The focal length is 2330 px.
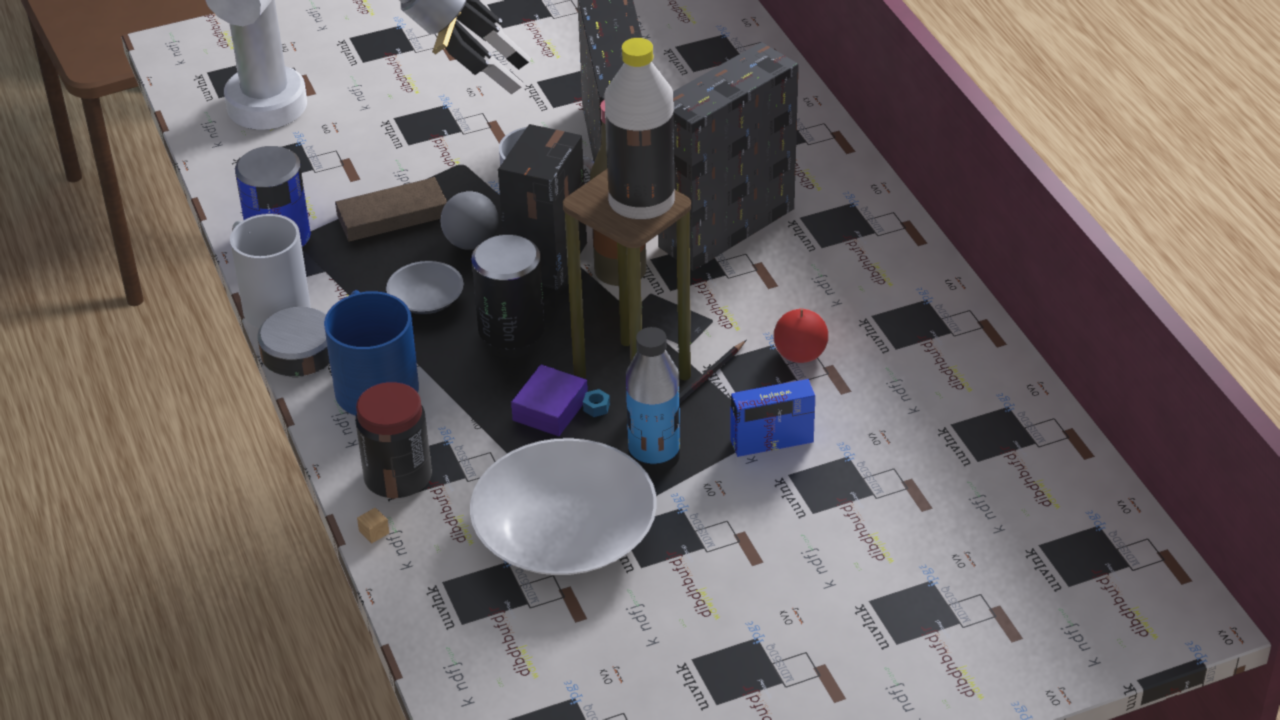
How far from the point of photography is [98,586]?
3.479 metres

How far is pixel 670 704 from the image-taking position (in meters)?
2.198

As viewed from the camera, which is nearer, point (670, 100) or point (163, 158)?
point (670, 100)

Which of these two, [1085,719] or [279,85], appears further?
[279,85]

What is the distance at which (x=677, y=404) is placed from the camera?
7.808 feet

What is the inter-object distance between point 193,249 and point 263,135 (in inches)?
48.43

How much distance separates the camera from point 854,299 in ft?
8.590

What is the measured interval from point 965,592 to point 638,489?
34.5cm

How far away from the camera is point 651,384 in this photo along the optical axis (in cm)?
234.2

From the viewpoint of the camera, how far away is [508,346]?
8.395 feet

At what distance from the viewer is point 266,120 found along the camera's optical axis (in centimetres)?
286.1

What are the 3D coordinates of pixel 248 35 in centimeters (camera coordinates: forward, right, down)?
(280.0, -47.0, -39.0)

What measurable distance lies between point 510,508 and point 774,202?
547mm

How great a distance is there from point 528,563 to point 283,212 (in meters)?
0.579

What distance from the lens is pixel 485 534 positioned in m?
2.328

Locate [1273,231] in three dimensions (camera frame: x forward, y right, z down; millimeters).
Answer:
(4026, 1093, -222)

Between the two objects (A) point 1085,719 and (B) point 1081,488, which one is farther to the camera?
(B) point 1081,488
